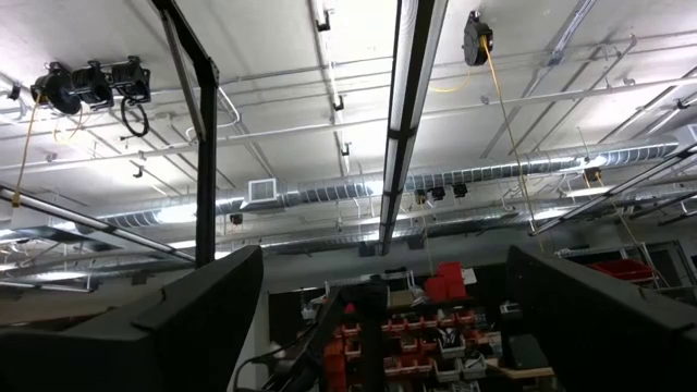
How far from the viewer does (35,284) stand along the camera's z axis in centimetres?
466.0

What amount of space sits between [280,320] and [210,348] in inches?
204.14

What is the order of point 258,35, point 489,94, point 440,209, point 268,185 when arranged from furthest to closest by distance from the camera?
point 440,209 → point 268,185 → point 489,94 → point 258,35

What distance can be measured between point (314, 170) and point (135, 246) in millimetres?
2261

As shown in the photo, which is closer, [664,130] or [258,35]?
[258,35]

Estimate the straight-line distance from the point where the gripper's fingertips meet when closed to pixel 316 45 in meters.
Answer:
2.461

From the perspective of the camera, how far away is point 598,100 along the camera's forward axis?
3242mm

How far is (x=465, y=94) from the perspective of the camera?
2.940 metres

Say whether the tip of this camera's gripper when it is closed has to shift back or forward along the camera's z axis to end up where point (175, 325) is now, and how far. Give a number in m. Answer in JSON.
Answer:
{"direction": "back", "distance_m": 0.046}

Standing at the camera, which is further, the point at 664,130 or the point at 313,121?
the point at 664,130

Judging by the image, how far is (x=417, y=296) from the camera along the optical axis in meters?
2.648

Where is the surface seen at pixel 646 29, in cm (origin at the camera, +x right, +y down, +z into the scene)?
(214.6, -123.9, 250.8)

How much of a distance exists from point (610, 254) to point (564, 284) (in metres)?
6.668

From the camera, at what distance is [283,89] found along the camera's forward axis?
2.675m

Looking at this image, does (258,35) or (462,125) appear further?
(462,125)

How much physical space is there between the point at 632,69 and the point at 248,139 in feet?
10.775

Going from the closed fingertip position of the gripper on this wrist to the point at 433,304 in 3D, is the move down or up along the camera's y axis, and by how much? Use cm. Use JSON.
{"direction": "down", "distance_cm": 72.2}

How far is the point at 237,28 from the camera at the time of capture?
214.0 centimetres

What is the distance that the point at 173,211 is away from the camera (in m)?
3.791

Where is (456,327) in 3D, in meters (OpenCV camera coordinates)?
(0.745, 0.888, 2.436)

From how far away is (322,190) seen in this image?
12.373 feet

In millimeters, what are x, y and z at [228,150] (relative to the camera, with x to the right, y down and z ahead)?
(-1174, -477, 3337)

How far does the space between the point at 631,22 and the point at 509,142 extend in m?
1.486

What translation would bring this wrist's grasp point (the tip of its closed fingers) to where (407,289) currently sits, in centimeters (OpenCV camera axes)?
(44.7, 69.0, 268.1)

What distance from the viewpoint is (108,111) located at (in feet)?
8.548

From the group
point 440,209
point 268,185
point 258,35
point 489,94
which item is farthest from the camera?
point 440,209

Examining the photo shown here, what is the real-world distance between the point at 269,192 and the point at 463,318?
2.267 meters
